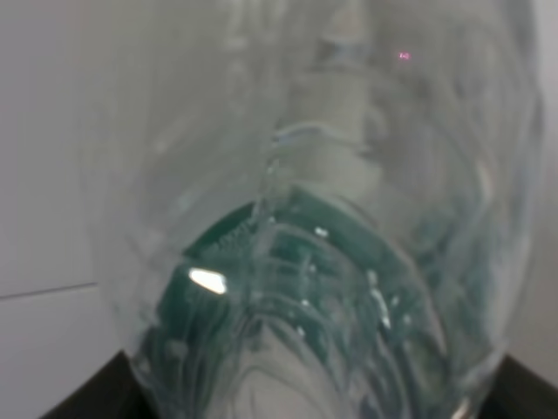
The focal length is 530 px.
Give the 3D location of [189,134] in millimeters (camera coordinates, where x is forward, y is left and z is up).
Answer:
(241, 43, 35)

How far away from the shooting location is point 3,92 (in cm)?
22.0

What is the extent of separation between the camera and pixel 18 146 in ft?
0.766

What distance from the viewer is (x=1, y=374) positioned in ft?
0.944

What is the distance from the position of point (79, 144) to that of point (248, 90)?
7.9cm

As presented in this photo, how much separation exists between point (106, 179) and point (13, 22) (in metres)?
0.073

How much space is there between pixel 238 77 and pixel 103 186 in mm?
79

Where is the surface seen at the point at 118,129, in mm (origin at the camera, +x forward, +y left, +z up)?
(235, 73, 37)

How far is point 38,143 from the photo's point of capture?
9.21 inches

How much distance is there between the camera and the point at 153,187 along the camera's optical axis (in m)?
0.241

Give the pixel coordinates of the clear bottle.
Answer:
[349, 175]

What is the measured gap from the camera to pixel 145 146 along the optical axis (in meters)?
0.239

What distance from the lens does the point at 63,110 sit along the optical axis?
0.228 meters

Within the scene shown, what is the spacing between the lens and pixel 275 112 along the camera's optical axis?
24.1 cm

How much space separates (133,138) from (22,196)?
6.0 cm
